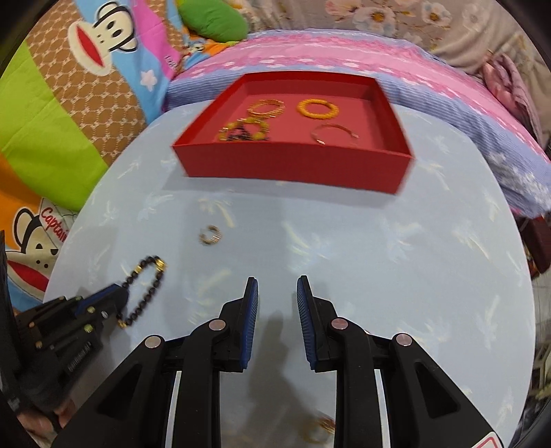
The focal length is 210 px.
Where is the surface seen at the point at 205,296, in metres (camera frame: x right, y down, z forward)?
(-0.057, 0.052, 0.160)

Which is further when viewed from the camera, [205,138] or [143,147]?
[143,147]

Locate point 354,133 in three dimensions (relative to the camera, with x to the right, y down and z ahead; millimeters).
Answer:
(102, -128, 246)

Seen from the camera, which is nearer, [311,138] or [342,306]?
[342,306]

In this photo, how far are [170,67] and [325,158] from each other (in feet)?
1.805

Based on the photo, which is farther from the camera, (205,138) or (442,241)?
(205,138)

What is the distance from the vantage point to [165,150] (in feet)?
0.937

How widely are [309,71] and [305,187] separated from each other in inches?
9.76

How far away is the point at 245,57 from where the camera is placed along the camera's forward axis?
1.443 feet

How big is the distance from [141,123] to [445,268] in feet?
1.839

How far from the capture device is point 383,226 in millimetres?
174

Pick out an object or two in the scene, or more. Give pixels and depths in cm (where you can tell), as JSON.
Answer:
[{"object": "orange bead bracelet", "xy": [318, 109]}, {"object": "thin bangle", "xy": [332, 133]}, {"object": "pink bedspread", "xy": [310, 48]}, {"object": "red tray", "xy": [296, 165], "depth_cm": 19.2}]

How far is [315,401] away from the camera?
11.0 cm

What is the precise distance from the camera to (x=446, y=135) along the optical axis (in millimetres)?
246

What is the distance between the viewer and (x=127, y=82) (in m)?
0.278

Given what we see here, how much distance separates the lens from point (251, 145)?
18.0 cm

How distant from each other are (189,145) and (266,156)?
0.266 feet

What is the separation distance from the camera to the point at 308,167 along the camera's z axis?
190mm
